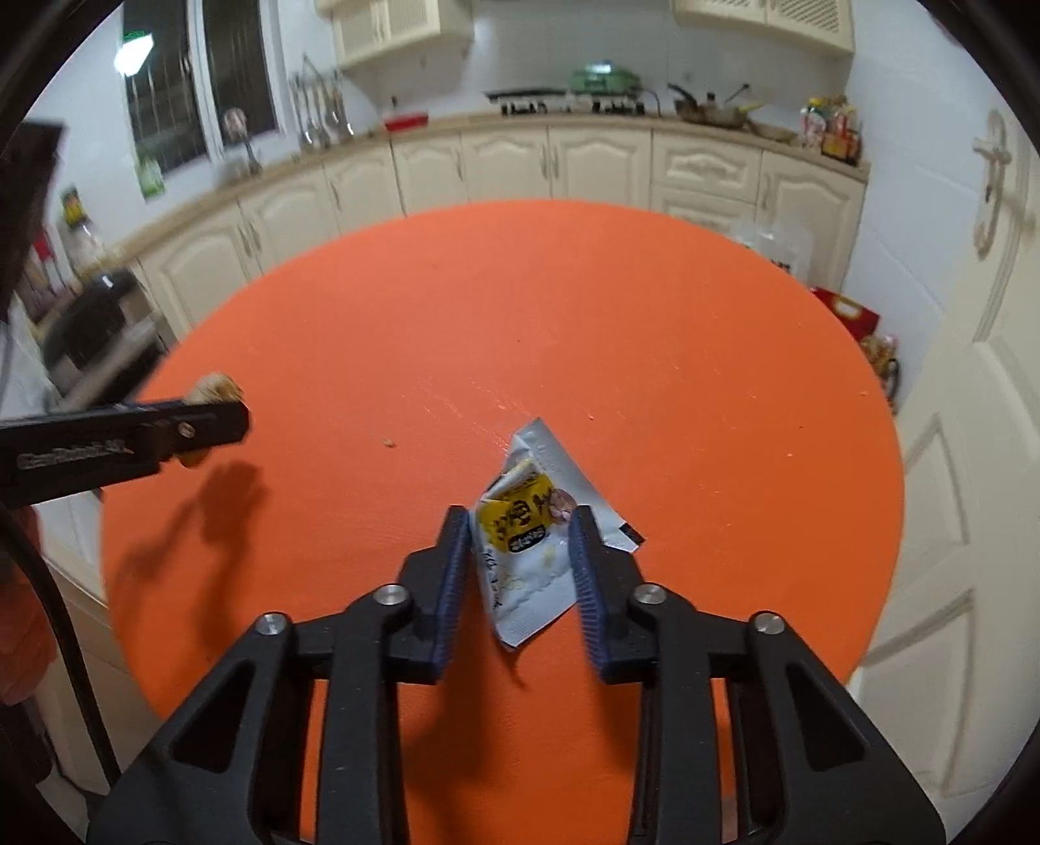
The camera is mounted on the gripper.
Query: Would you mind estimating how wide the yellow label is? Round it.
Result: about 0.02 m
